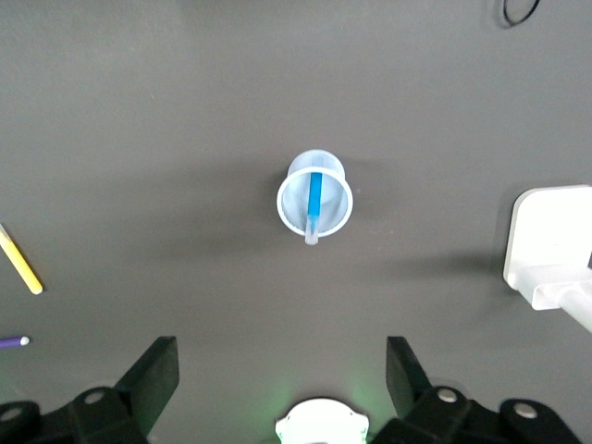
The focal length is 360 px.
the marker at <314, 198> distance from lens - 44.3 cm
the surface at <374, 107> distance from lens - 47.0 cm
the surface at <155, 351> distance from lens - 13.3 cm
the surface at <517, 163> distance from lens - 49.5 cm
the surface at <156, 81> distance from lens - 46.6 cm
the surface at <209, 66> distance from lens - 45.5 cm
